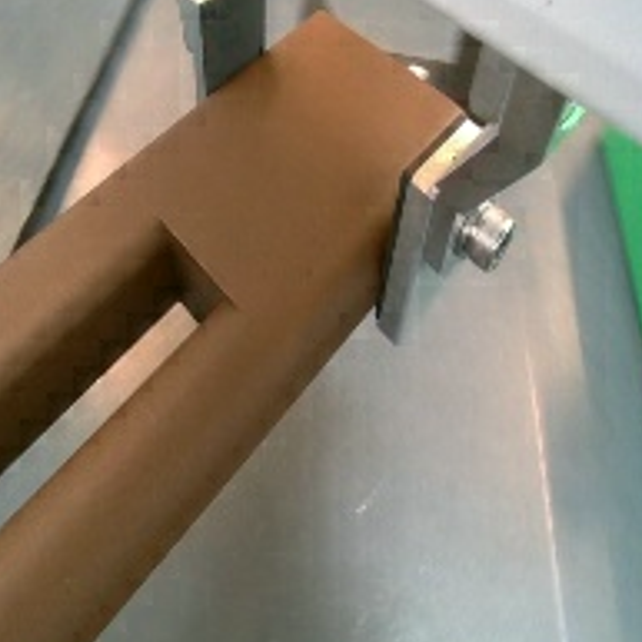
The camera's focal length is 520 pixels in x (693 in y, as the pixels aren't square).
The z-distance from the camera to pixel [467, 207] is 11.1 centimetres.
Going straight from pixel [231, 430] to pixel [201, 158] covers 5.7 centimetres.
In this image, pixel [547, 251] is behind pixel [201, 158] by roughly 15.5 centimetres.
Along the camera's viewing axis, pixel [231, 430] is 11.0 centimetres out.
Comparing pixel [553, 138] with pixel [94, 61], the object at greater depth is pixel [94, 61].
